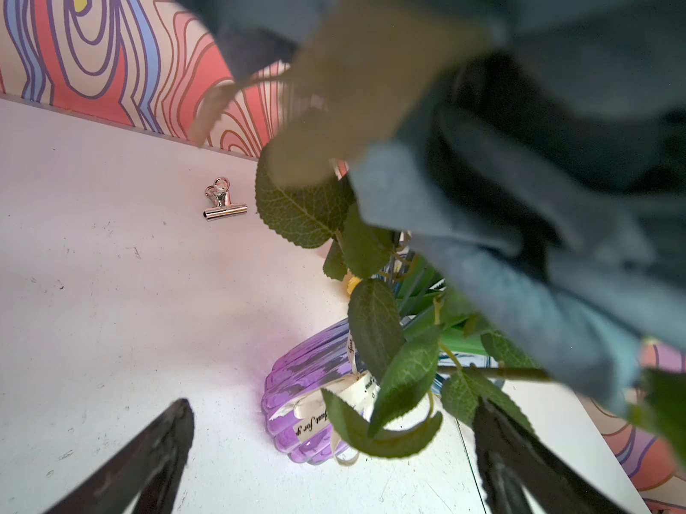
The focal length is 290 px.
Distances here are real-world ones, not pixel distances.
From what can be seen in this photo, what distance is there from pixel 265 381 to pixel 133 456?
268mm

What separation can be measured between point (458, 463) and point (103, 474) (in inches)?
17.48

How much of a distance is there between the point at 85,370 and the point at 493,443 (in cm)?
31.7

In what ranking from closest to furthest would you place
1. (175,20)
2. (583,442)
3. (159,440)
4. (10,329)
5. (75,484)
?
(159,440) < (75,484) < (10,329) < (175,20) < (583,442)

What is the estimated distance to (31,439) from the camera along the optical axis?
0.207 meters

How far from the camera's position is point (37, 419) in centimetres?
21.3

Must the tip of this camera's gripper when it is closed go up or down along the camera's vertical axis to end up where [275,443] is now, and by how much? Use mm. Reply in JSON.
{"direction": "down", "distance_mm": 121}

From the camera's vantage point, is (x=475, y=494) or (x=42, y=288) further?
(x=475, y=494)

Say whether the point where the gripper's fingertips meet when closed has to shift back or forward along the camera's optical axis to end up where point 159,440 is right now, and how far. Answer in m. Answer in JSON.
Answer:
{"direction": "back", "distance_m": 0.019}

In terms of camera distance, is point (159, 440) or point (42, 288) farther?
point (42, 288)

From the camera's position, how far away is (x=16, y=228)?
27.4 centimetres

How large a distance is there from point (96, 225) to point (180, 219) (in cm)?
9.0

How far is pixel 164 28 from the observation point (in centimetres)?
37.4

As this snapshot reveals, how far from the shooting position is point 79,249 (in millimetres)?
294

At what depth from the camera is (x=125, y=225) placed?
335 mm

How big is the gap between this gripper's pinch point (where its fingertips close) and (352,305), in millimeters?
39

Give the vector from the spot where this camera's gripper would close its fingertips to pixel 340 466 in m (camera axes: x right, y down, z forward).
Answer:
(0.001, 0.163, 0.218)

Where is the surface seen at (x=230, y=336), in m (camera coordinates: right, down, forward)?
(-0.132, 0.086, 0.329)

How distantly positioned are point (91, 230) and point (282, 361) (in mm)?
257

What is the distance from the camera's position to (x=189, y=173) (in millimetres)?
432

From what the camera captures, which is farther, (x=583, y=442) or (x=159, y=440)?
(x=583, y=442)

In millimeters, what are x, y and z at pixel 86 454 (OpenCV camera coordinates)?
(-202, 145, 218)

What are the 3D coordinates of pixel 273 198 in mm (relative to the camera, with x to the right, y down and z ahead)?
(-28, -22, 113)

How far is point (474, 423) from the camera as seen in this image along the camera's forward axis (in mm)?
95

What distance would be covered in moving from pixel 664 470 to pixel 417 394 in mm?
839

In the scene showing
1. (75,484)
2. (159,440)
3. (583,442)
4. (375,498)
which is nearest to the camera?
(159,440)

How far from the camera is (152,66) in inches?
15.74
